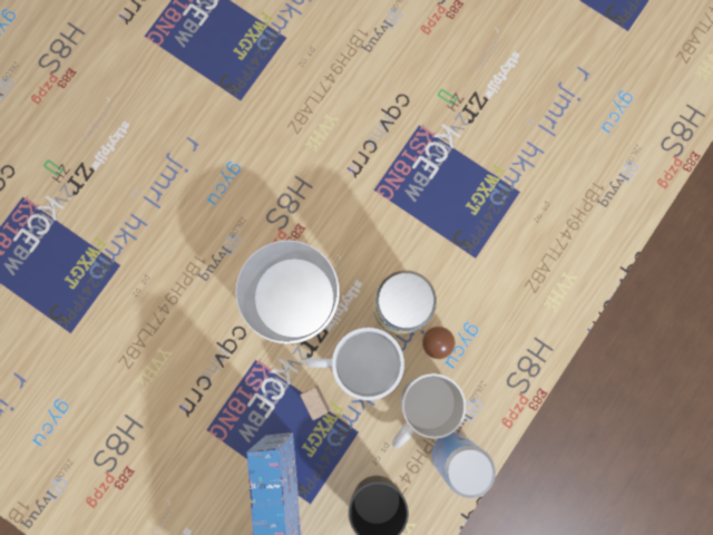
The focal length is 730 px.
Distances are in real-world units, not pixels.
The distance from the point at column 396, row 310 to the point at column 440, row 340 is 0.104 metres.
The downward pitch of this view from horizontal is 83°.
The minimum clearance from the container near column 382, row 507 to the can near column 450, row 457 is 0.047 metres.
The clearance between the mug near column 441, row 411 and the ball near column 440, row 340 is 0.019 metres.
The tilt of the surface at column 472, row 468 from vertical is 90°.
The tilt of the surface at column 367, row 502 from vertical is 90°.
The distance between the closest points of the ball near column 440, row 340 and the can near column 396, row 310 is 0.010 metres.
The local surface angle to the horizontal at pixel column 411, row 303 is 0°.
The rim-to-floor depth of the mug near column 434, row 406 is 0.070 metres.
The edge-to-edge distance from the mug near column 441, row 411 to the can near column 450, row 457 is 0.008 metres.
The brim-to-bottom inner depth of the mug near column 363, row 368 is 0.074 metres.
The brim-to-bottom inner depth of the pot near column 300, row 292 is 0.088 metres.
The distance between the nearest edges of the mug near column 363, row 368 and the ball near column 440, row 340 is 0.030 metres.
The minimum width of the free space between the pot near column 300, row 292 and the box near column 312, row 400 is 0.054 metres.
